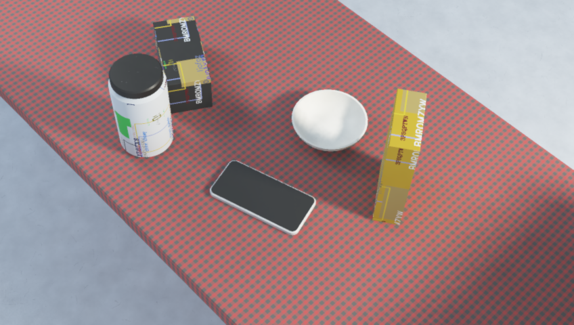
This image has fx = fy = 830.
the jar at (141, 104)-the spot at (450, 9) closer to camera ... The jar at (141, 104)
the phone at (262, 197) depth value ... 46.2 in
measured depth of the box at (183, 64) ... 48.7 in
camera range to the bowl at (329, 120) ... 49.8 in
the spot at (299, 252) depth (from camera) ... 44.7 in
